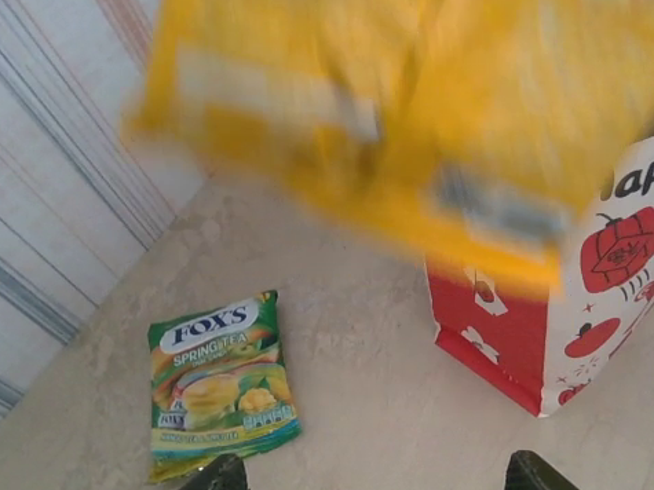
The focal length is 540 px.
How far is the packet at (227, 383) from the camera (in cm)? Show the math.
Real size ≈ 12.3 cm
Opposite edges: (152, 396), (285, 374)
Apparent size = sqrt((285 - 152)^2 + (396 - 374)^2) = 135 px
Distance = focal length * real size / apparent size = 540 * 12.3 / 135 = 49.2 cm
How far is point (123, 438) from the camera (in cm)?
48.7
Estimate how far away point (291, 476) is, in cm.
43.2
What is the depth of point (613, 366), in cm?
42.7
